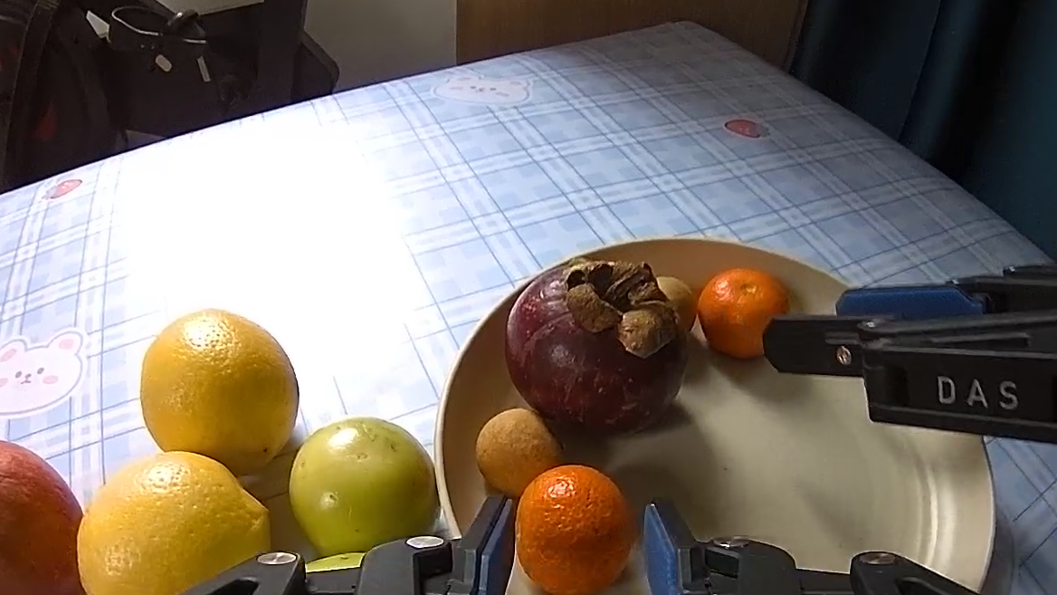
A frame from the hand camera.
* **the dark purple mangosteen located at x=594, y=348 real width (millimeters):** 59
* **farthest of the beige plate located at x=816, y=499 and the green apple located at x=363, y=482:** beige plate
